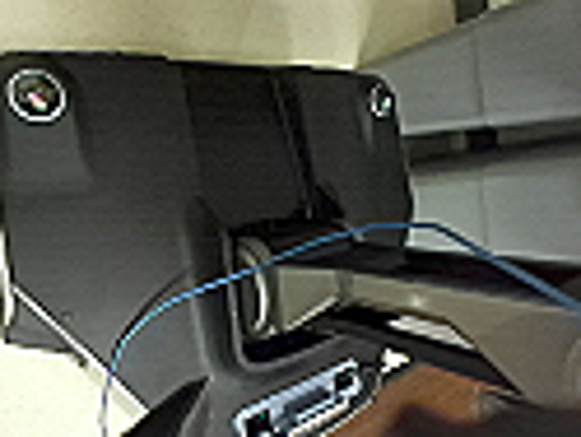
(1) Who is nearer to the camera, the surface at (341, 109) or the surface at (39, 281)? Answer in a sentence.
Solution: Measured from the camera, the closer of the surface at (341, 109) and the surface at (39, 281) is the surface at (39, 281).
(2) Which has the lower depth value, the surface at (211, 285) or the surface at (443, 258)? Answer in a sentence.
Solution: Of the surface at (211, 285) and the surface at (443, 258), the one in front from the camera's view is the surface at (443, 258).
(3) depth from camera for the surface at (99, 132)
(in cm) Answer in a sentence.
Solution: The distance between the lens and the surface at (99, 132) is 48.3 centimetres.
(4) closest to cam between the surface at (6, 239) and the surface at (290, 239)? Answer in a sentence.
Solution: Between the surface at (6, 239) and the surface at (290, 239), the one that comes first in depth is the surface at (6, 239).
(5) What's the 3D distance the surface at (341, 109) to the surface at (290, 239), in cm? Answer in a sentence.
Solution: The real-world distance between the surface at (341, 109) and the surface at (290, 239) is approximately 29.9 centimetres.
